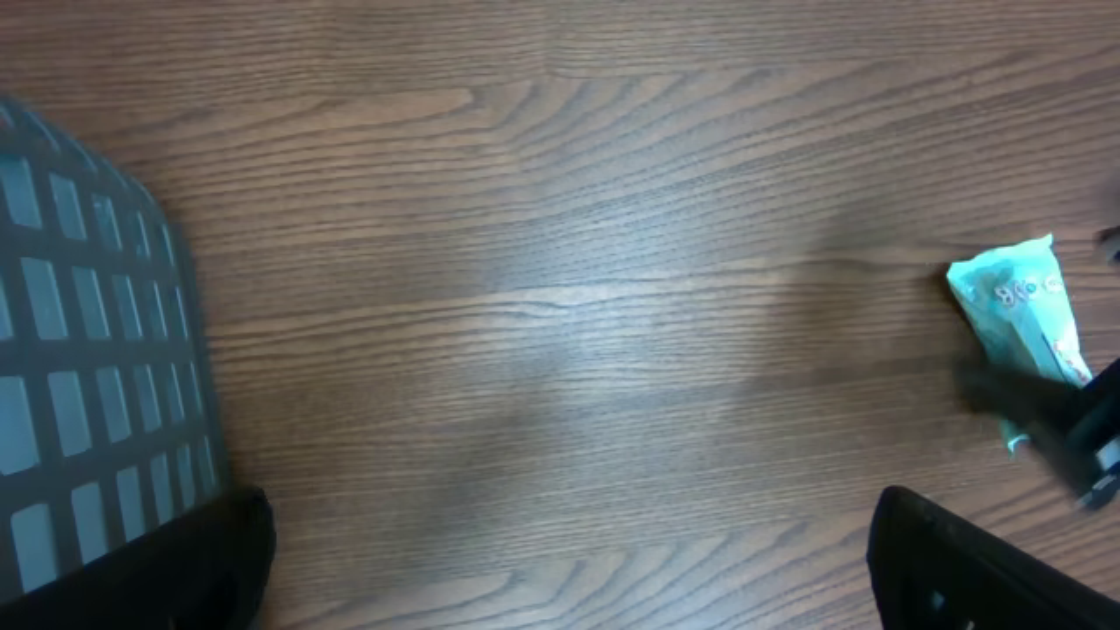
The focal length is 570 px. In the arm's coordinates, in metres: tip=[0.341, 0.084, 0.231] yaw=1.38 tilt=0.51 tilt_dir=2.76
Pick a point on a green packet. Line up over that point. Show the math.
Green packet: at (1008, 287)
Spot straight below the gripper: (516, 392)
Error right in the picture ≈ 0.299 m
Error up in the picture ≈ 0.067 m
Picture right, in the arm's axes = (cos(yaw), sin(yaw)) = (cos(1.38), sin(1.38)) = (0.190, 0.982)
Picture up, in the arm's axes = (-sin(yaw), cos(yaw)) = (-0.982, 0.190)
Move = error right × picture right + error up × picture up = 0.299 × (0.190, 0.982) + 0.067 × (-0.982, 0.190) = (-0.009, 0.306) m
Goal = tip + move = (0.341, 0.084) + (-0.009, 0.306) = (0.332, 0.390) m
Length of the move = √((-0.009)² + 0.306²) = 0.306 m
Lined up to begin with (within 0.02 m)? 0.306 ≥ 0.02, so no
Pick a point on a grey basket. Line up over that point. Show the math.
Grey basket: at (114, 462)
Spot straight below the gripper: (516, 392)
Error right in the picture ≈ -0.147 m
Error up in the picture ≈ -0.015 m
Picture right, in the arm's axes = (cos(yaw), sin(yaw)) = (cos(1.38), sin(1.38)) = (0.190, 0.982)
Picture up, in the arm's axes = (-sin(yaw), cos(yaw)) = (-0.982, 0.190)
Move = error right × picture right + error up × picture up = -0.147 × (0.190, 0.982) + (-0.015) × (-0.982, 0.190) = (-0.013, -0.147) m
Goal = tip + move = (0.341, 0.084) + (-0.013, -0.147) = (0.328, -0.063) m
Length of the move = √((-0.013)² + (-0.147)²) = 0.148 m
Lined up to begin with (within 0.02 m)? 0.148 ≥ 0.02, so no
